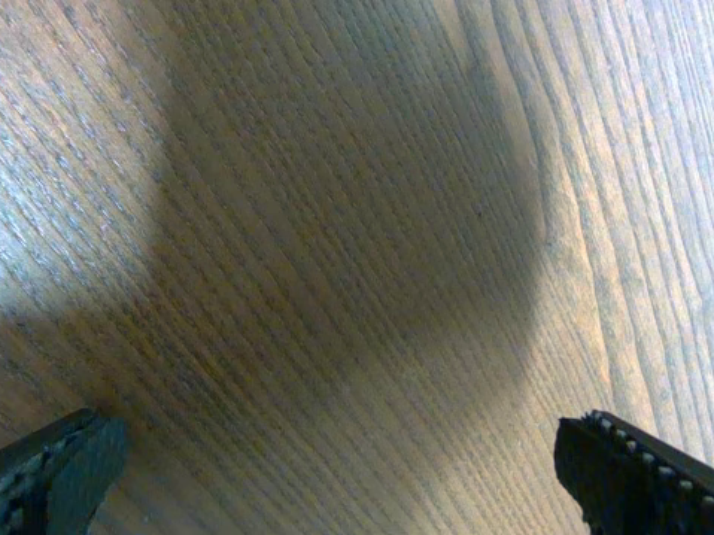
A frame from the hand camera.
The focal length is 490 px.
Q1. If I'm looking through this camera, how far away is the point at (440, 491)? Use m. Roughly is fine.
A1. Roughly 0.15 meters from the viewpoint.

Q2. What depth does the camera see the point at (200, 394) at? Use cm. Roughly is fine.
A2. Estimated at 11 centimeters.

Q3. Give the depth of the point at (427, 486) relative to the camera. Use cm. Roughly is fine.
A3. About 15 centimeters from the camera.

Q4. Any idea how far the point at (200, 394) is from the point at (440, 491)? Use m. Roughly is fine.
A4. Roughly 0.08 meters in a straight line.

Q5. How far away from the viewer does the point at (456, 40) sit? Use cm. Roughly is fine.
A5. Roughly 14 centimeters from the viewpoint.

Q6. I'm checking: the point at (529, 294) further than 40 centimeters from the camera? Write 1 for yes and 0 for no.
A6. 0

